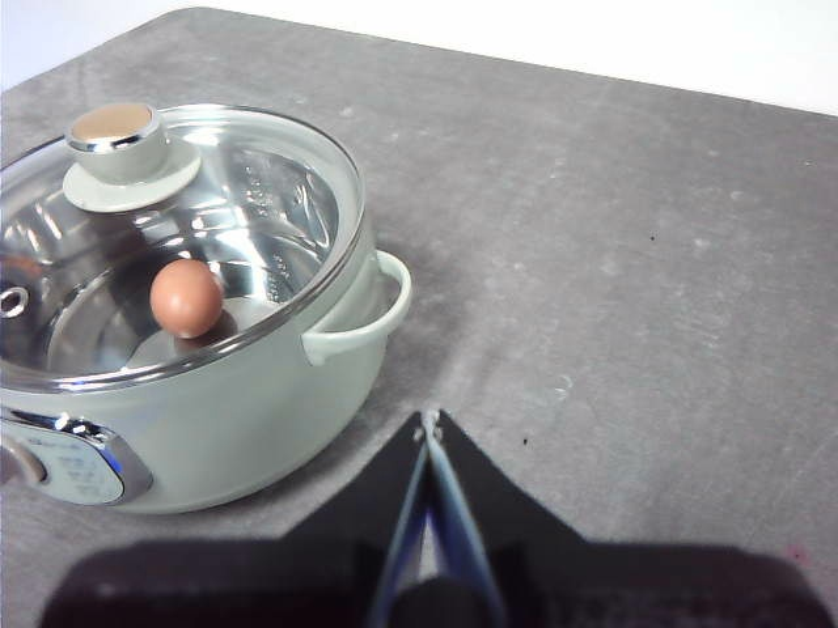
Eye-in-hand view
<question>What distance is the lid at [237, 196] from the camera at?</question>
<answer>0.411m</answer>
<question>Please report the distance between the lens and the pot at [250, 419].</question>
<answer>0.296m</answer>
<question>Can you tell whether the brown egg at [187, 296] is broader than 0.09m? Yes or no?</question>
<answer>no</answer>
